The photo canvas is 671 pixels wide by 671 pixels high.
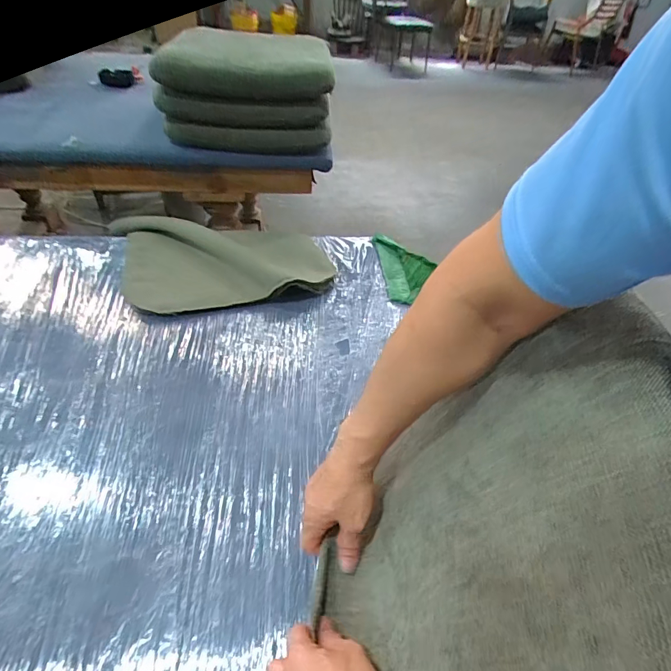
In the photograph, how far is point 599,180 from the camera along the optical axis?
216 millimetres

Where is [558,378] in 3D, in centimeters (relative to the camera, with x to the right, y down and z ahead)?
(17.8, 3.4, 32.6)

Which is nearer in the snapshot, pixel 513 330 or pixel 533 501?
pixel 533 501

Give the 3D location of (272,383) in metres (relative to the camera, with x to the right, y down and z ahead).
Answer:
(-0.111, 0.084, 0.716)

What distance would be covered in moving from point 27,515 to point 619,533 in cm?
66.3

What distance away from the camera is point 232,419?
0.653 meters

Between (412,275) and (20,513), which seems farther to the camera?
(412,275)

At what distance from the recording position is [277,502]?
1.886 ft

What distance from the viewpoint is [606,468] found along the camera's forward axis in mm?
263

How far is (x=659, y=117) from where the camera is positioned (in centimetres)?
18.4

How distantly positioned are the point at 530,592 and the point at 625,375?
6.37 inches

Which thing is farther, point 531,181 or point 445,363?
point 445,363

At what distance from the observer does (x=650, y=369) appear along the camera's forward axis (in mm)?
271

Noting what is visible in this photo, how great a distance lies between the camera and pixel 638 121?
0.193 meters

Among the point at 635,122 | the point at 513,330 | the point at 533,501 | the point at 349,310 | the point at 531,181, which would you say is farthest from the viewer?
the point at 349,310

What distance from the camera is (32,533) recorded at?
529 mm

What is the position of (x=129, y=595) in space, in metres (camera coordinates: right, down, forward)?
(-0.244, 0.309, 0.484)

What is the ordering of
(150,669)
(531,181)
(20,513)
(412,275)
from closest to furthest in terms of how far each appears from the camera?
(531,181) → (150,669) → (20,513) → (412,275)

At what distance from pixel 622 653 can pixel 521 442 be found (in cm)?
14.4

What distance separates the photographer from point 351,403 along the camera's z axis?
694 millimetres

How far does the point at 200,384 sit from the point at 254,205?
1.654m

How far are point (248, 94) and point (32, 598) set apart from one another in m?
1.027

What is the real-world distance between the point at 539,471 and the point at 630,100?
0.244 m
